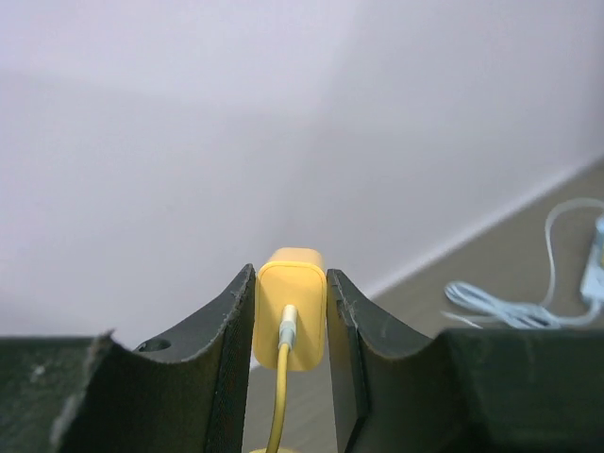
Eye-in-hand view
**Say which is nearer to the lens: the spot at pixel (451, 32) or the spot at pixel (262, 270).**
spot at pixel (262, 270)

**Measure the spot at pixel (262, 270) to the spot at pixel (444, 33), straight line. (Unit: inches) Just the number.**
19.9

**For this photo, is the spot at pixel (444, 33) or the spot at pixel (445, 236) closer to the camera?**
spot at pixel (444, 33)

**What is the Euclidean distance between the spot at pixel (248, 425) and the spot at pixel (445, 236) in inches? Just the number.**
20.3

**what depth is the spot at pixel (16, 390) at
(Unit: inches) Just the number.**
1.2

